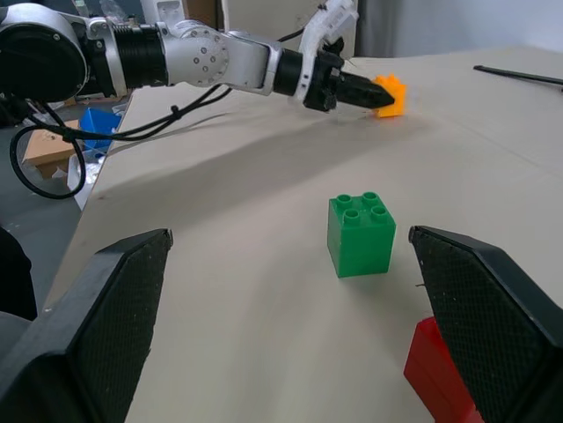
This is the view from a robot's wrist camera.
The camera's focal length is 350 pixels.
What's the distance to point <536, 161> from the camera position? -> approx. 31 centimetres
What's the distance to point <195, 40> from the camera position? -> approx. 32 centimetres
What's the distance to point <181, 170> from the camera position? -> approx. 34 centimetres
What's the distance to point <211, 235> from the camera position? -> approx. 25 centimetres
